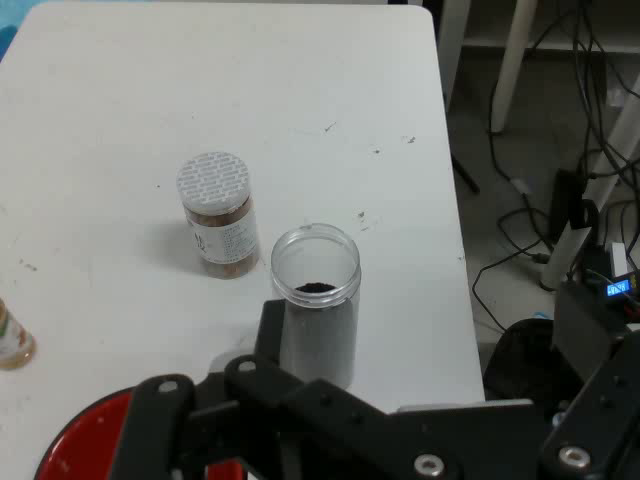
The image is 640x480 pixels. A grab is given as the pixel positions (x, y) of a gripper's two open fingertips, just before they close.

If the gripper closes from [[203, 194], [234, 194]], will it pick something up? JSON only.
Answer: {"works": false, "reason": "too_narrow"}

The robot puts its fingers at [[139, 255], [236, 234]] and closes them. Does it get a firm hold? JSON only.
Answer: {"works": false, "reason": "slips"}

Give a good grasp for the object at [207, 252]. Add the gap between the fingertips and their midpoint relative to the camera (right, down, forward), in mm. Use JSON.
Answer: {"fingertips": [[171, 209], [262, 190]], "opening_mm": 84, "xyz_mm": [-95, -37, 555]}

